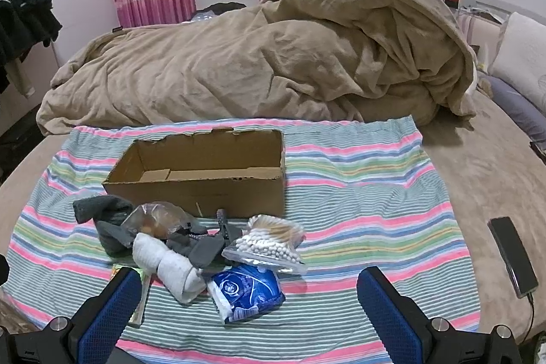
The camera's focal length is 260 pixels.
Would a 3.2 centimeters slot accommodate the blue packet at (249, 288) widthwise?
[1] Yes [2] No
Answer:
2
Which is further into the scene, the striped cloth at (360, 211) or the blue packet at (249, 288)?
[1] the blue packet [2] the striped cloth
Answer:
2
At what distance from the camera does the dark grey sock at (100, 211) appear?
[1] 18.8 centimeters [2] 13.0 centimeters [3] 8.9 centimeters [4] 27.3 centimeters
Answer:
4
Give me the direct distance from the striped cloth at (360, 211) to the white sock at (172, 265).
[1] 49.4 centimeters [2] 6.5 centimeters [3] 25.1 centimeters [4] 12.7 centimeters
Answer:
3
